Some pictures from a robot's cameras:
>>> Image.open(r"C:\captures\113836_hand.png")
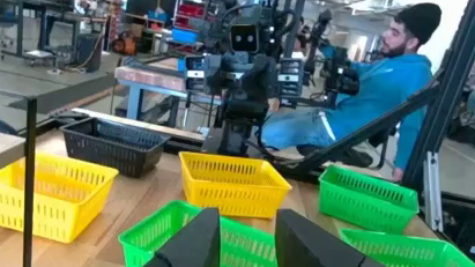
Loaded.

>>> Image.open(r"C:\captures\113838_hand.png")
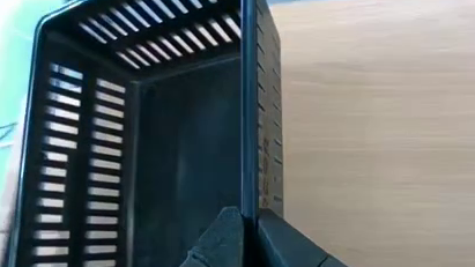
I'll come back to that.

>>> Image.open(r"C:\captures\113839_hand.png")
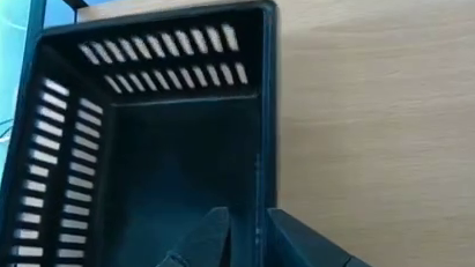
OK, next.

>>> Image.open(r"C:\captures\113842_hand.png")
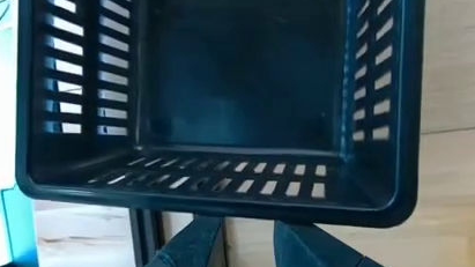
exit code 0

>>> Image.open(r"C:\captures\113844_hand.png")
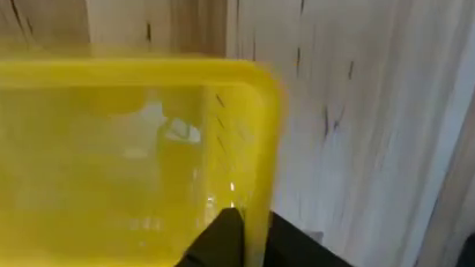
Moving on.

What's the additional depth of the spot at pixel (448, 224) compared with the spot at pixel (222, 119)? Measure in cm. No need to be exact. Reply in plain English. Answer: Looks like 3 cm.
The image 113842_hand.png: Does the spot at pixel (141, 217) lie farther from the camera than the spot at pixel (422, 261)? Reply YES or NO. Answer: YES
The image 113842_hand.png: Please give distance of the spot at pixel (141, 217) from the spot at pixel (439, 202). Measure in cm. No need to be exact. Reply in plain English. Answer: It comes to 23 cm.
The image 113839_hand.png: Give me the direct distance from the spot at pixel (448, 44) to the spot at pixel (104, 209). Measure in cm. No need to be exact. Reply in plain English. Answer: About 19 cm, straight-line.
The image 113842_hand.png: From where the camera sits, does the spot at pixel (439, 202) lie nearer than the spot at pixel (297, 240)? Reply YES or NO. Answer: NO
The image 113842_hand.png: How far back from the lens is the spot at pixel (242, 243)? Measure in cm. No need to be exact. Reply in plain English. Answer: Close to 29 cm.
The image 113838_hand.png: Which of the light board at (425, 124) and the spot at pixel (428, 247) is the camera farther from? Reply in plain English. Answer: The light board at (425, 124), by depth.
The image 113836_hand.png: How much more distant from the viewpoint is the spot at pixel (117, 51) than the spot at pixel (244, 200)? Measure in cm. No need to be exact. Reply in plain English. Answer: 327 cm farther.
